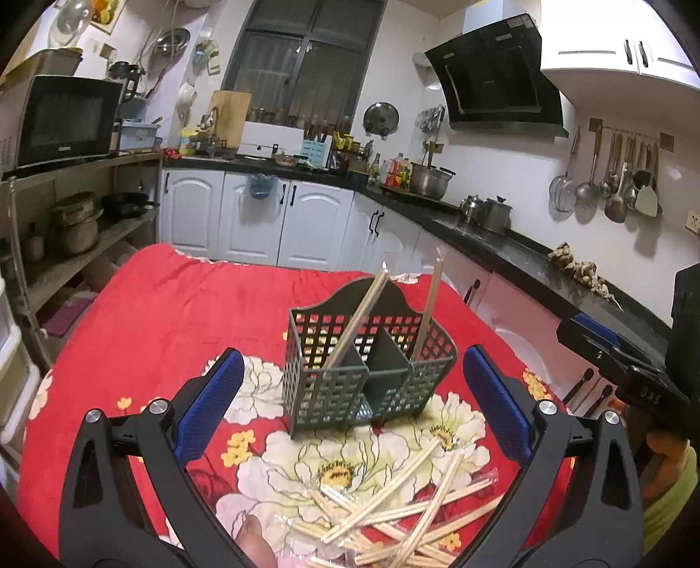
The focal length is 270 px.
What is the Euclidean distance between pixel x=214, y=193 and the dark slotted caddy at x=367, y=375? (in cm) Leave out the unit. 157.7
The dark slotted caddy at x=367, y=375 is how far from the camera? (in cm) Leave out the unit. 23.7
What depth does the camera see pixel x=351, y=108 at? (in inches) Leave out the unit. 76.3
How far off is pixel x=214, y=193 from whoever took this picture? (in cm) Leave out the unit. 143.1
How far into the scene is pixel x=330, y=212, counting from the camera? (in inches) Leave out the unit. 66.6
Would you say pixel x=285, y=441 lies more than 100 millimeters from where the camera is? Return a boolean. true
